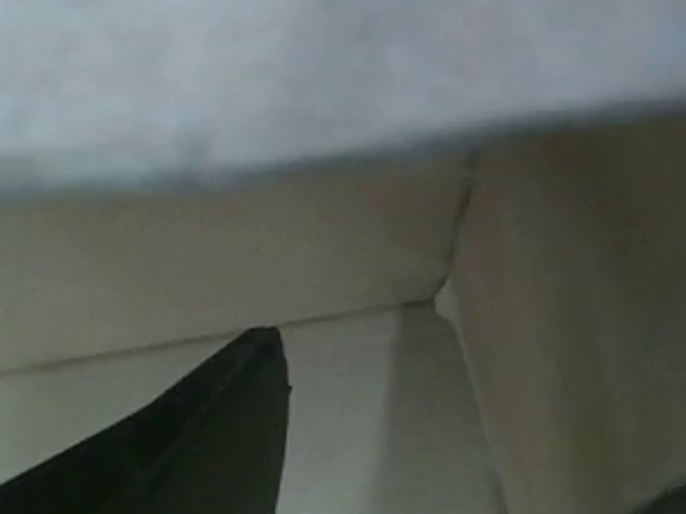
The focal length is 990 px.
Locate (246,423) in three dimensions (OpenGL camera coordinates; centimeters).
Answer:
(-1.2, -2.0, -12.3)

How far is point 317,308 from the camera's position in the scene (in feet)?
0.688

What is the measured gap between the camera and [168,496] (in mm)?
91

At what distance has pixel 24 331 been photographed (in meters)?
0.198

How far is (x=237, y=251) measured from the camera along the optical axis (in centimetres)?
18.5

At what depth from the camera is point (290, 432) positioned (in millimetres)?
208

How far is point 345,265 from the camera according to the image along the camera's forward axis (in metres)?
0.195

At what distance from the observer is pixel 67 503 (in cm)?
8.6

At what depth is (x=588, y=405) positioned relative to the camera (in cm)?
11.7

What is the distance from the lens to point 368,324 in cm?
21.4

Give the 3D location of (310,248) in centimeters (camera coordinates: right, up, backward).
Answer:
(-0.6, 0.2, -18.8)
